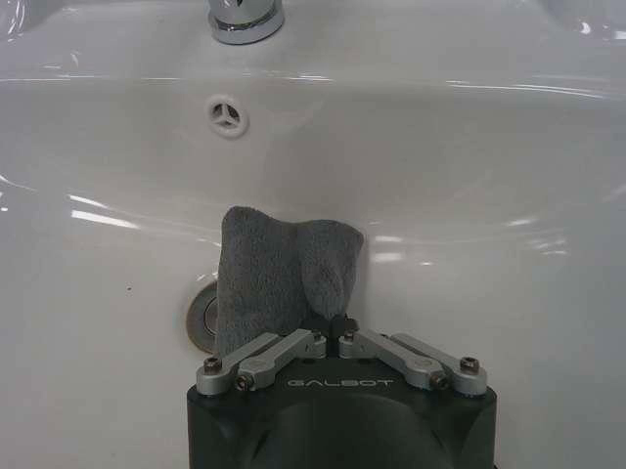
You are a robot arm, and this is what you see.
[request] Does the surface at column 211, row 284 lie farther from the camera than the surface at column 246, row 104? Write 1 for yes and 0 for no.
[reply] 1
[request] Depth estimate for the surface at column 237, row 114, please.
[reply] about 23.7 cm
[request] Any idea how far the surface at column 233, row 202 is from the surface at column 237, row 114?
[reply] about 7.0 cm
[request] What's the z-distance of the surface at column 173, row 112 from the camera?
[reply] about 24.7 cm
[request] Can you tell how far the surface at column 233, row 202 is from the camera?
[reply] about 28.4 cm
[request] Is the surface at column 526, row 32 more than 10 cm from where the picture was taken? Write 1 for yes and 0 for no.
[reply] 1
